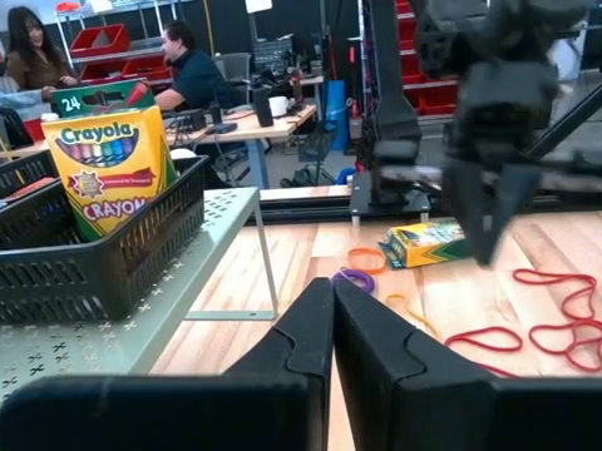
[request] What's farther from the viewpoint: the surface at x=6, y=337 or the surface at x=260, y=31?
[reply] the surface at x=260, y=31
[request] What's farther from the viewpoint: the surface at x=153, y=400 or the surface at x=337, y=112?
[reply] the surface at x=337, y=112
[request] What's farther from the viewpoint: the surface at x=415, y=79 or the surface at x=330, y=286?
[reply] the surface at x=415, y=79
[request] Find the distance between the surface at x=59, y=135 and the camera.
[reply] 26.4cm
